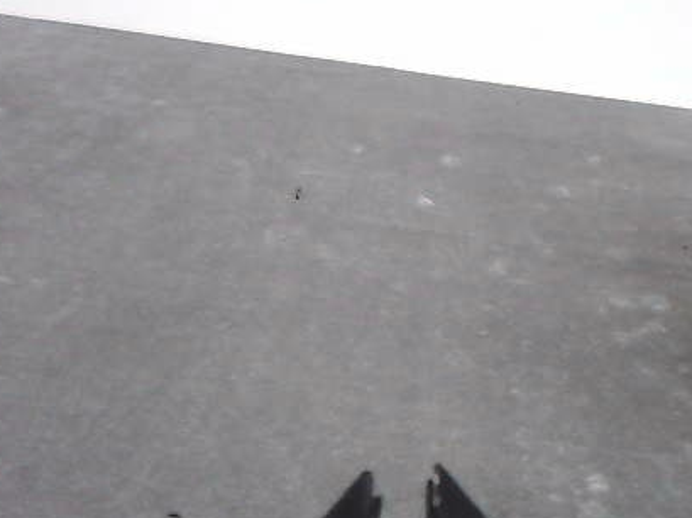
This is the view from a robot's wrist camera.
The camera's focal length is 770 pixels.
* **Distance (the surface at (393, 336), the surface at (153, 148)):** 237 mm
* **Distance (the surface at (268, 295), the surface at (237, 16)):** 414 mm
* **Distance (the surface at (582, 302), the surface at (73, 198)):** 281 mm
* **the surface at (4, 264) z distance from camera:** 373 mm
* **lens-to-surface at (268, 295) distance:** 371 mm
